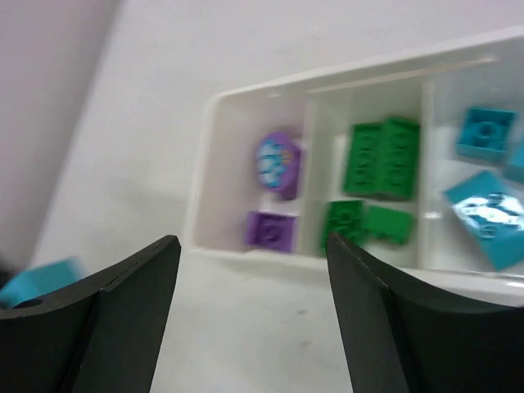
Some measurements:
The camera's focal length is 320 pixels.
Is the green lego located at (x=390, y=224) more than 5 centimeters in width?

no

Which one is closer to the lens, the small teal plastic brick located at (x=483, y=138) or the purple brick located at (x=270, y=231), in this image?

small teal plastic brick

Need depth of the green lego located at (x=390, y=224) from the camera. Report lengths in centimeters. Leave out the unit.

23.7

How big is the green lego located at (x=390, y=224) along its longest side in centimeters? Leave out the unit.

3.3

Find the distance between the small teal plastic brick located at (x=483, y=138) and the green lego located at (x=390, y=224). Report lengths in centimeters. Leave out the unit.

8.9

